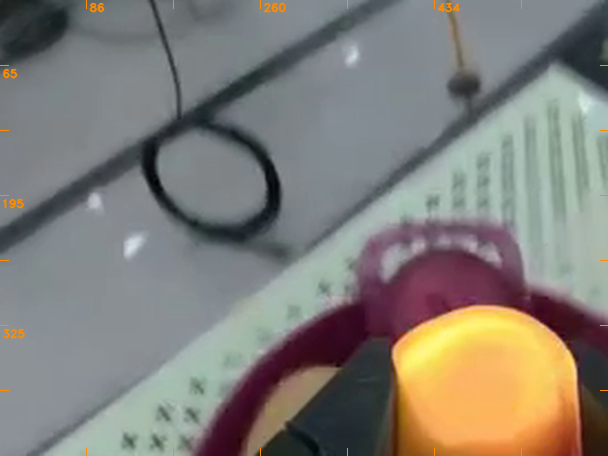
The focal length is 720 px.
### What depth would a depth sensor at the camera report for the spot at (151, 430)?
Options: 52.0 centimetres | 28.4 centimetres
28.4 centimetres

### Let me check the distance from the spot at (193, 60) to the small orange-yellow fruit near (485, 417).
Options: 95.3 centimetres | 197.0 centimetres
197.0 centimetres

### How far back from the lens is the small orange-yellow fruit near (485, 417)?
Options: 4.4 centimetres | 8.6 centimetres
8.6 centimetres

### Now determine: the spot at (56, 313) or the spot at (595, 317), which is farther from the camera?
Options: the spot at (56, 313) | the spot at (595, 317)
the spot at (56, 313)

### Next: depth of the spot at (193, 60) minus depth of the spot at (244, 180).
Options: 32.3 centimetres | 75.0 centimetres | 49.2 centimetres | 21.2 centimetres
32.3 centimetres

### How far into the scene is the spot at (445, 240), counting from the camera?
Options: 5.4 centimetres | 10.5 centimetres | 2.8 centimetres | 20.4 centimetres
20.4 centimetres

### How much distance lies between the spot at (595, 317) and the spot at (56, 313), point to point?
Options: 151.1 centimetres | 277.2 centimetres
151.1 centimetres

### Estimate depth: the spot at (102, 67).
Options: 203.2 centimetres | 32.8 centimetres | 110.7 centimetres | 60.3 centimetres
203.2 centimetres

